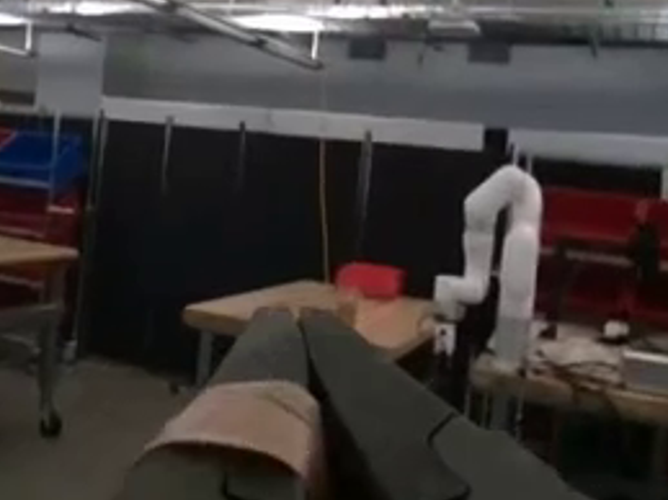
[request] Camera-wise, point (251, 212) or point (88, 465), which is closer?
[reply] The nearer one is point (88, 465).
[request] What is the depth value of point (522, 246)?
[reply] Maybe 7.9 ft.
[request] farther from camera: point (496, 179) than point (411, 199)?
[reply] no
